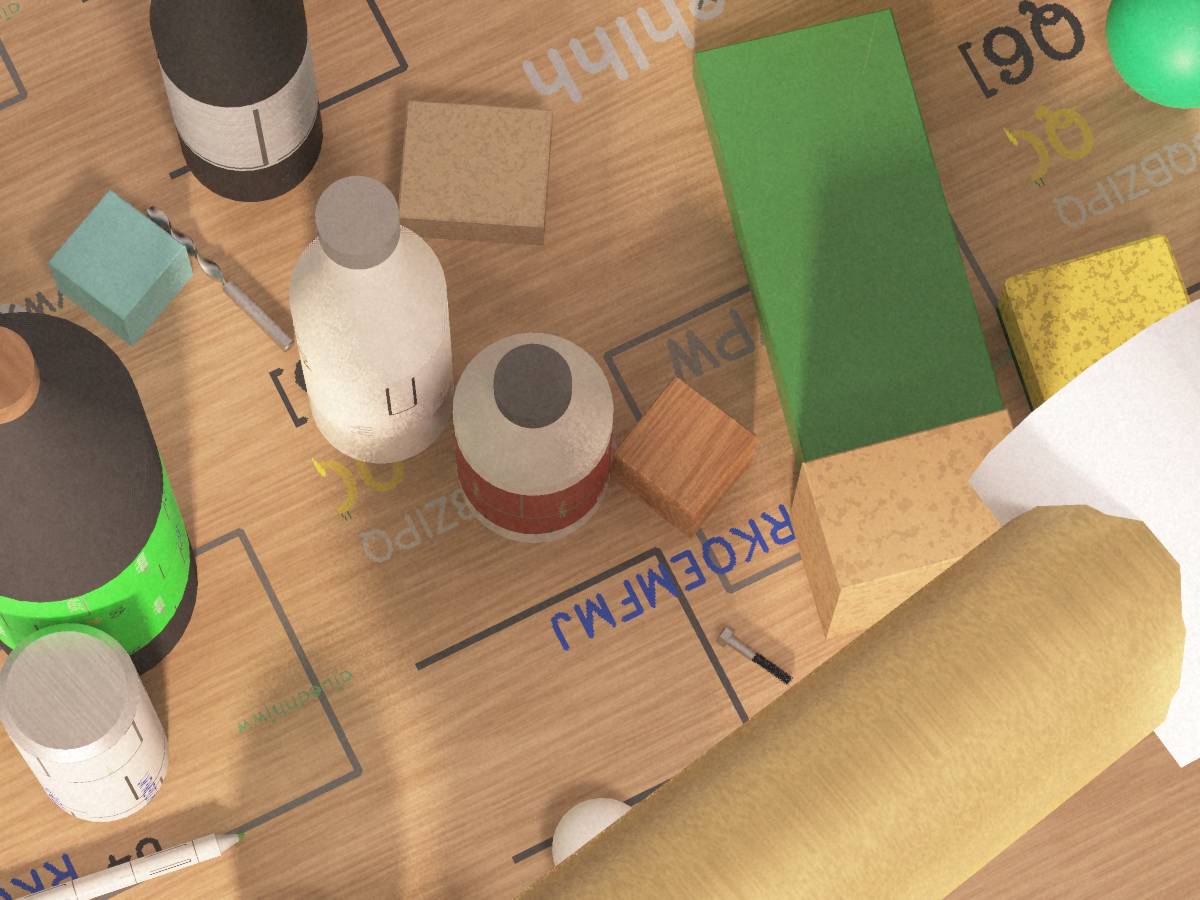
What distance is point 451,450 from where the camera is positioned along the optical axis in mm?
1669

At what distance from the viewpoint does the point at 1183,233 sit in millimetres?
1698

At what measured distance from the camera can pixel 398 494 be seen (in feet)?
5.46

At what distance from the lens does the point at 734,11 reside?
1.72 metres

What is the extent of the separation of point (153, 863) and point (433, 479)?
0.20 m

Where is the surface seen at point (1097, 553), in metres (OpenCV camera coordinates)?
(0.148, 0.031, 1.209)

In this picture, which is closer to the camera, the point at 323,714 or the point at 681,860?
the point at 681,860

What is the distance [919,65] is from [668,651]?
10.86 inches

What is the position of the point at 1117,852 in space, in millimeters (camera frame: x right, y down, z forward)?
(208, 162, 1628)

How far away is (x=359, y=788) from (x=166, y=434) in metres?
0.17

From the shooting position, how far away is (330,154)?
1.70m

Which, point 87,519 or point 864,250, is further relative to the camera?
point 864,250

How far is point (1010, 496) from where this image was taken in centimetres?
124.3

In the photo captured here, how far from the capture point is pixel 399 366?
1540 millimetres

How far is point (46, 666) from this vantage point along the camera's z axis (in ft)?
4.94

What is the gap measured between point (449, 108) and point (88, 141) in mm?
154

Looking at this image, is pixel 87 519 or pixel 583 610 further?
pixel 583 610

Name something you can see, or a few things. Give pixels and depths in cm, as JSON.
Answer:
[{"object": "box", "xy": [845, 235], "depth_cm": 166.5}]
